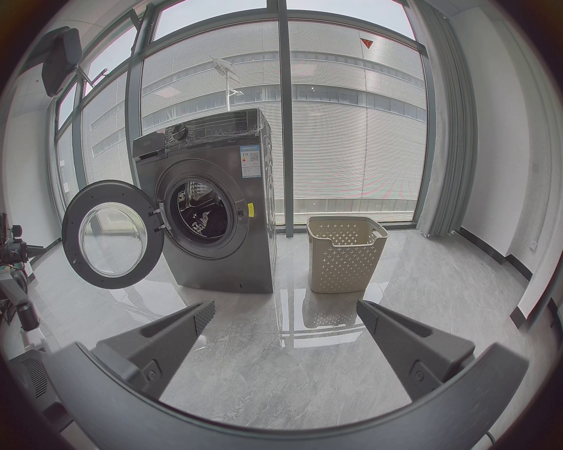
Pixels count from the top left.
1. Does the spot at <374, 105> fall at a range of less than 200 cm from the camera? True or false?
True
2. Does the spot at <151, 282> fall at a range of less than 30 cm from the camera? True or false?
False
3. Does the spot at <275, 85> fall at a range of less than 59 cm from the camera? True or false?
False
4. Does the spot at <405, 118> fall at a range of less than 50 cm from the camera? True or false?
False
